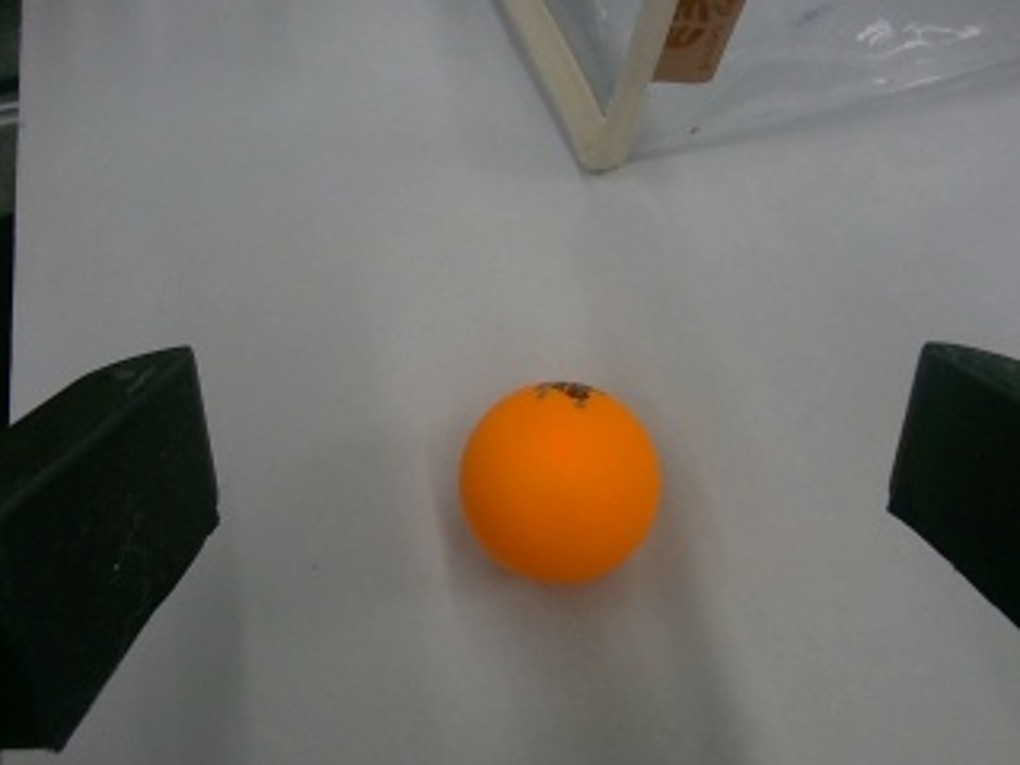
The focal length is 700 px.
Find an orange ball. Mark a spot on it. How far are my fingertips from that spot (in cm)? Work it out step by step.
Where the fingertips would meet: at (557, 422), depth: about 11.2 cm
Orange ball: at (562, 482), depth: about 12.7 cm
Ahead = object depth - fingertip depth = 12.7 - 11.2 = 1.5 cm
Right of the fingertips: about 0.2 cm
Down from the fingertips: about 1.2 cm
Straight-line distance = sqrt(ahead^2 + right^2 + down^2) = sqrt(1.5^2 + 0.2^2 + 1.2^2) = 1.9 cm
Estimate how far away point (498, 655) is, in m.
0.147
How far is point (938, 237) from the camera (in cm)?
18.6
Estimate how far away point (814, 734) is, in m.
0.140
